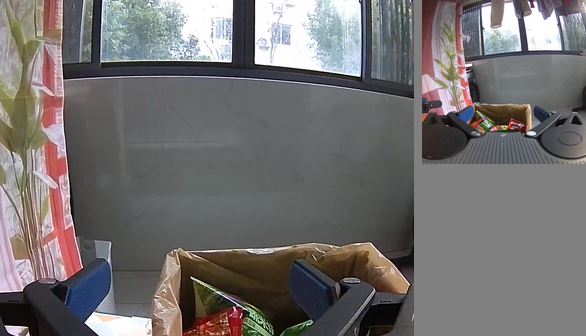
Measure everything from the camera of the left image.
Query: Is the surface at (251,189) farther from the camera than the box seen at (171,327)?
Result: yep
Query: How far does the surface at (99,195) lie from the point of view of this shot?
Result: around 150 cm
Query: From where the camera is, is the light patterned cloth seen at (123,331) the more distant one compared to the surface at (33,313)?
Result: yep
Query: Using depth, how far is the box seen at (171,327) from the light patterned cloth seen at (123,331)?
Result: around 34 cm
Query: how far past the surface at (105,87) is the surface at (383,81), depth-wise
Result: around 26 cm
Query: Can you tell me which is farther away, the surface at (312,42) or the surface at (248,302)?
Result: the surface at (312,42)
